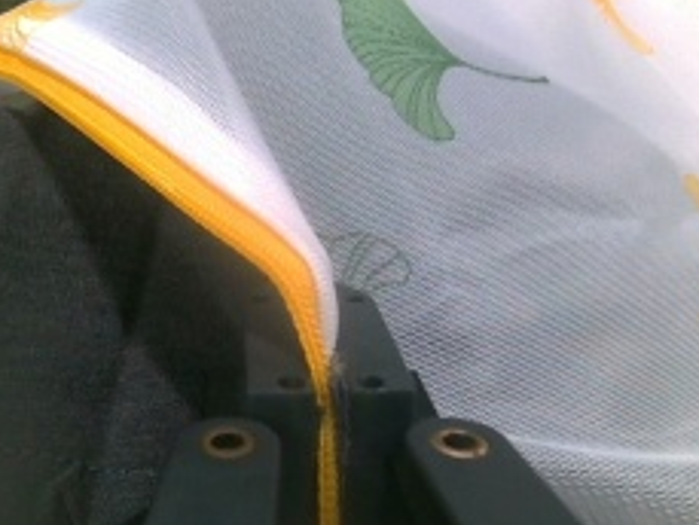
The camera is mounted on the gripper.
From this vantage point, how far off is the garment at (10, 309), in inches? 3.7 inches
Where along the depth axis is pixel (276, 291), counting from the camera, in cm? 9.7 centimetres
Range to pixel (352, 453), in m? 0.079 metres
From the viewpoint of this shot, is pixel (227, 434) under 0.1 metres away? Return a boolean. true
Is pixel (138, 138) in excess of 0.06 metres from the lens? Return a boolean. true
